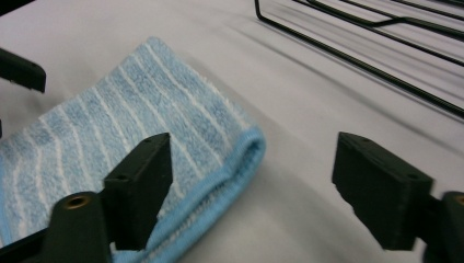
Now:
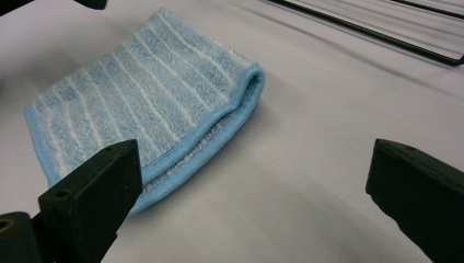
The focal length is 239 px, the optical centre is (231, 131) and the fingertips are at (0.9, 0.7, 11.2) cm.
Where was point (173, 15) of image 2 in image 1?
[163, 48]
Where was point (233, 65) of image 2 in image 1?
[229, 120]
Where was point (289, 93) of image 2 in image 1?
[292, 149]
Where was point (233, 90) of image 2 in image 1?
[228, 154]
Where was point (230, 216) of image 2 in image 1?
out of view
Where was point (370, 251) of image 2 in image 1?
out of view
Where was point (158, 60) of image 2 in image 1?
[144, 101]
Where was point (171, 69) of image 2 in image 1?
[158, 115]
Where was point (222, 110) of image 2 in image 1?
[215, 180]
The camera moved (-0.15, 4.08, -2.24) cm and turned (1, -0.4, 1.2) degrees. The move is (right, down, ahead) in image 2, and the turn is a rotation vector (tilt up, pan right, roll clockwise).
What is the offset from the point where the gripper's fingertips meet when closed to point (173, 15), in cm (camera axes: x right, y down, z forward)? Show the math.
In image 1: (163, 48)
Lens distortion: small
With the camera's turn undone = (163, 48) rotated by (-1, 0.4, -1.2) degrees = (164, 54)
Shift in y = 54 - 15 = 39 px
Pixels from centre = 54 - 131 = -77 px
Depth = (focal length * move down - pixels from centre * move ahead) / shift = (239 * 4.08 - (-77) * (-2.24)) / 39 = (975.12 - 172.48) / 39 = 802.64 / 39 = 20.6 cm
Right of the camera = (x - centre x) * depth / focal length = (173 - 231) * 20.6 / 239 = -5.0 cm
Down from the camera = (y - centre y) * depth / focal length = (15 - 131) * 20.6 / 239 = -10.0 cm
From the fingertips = (right, down, depth) - fingertips = (-5.0, -10.0, 20.6) - (0.9, 0.7, 11.2) = (-5.9, -10.7, 9.4) cm
Would closing now pinch that exact spot? no
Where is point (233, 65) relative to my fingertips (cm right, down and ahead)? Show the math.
In image 1: (229, 120)
Lens distortion: small
With the camera's turn undone = (229, 120) rotated by (-1, 0.4, -1.2) degrees = (230, 124)
Shift in y = 124 - 65 = 59 px
Pixels from centre = 124 - 131 = -7 px
Depth = (focal length * move down - pixels from centre * move ahead) / shift = (239 * 4.08 - (-7) * (-2.24)) / 59 = (975.12 - 15.68) / 59 = 959.44 / 59 = 16.3 cm
Right of the camera = (x - centre x) * depth / focal length = (233 - 231) * 16.3 / 239 = 0.1 cm
Down from the camera = (y - centre y) * depth / focal length = (65 - 131) * 16.3 / 239 = -4.5 cm
From the fingertips = (right, down, depth) - fingertips = (0.1, -4.5, 16.3) - (0.9, 0.7, 11.2) = (-0.8, -5.2, 5.1) cm
Would closing now pinch that exact spot? no
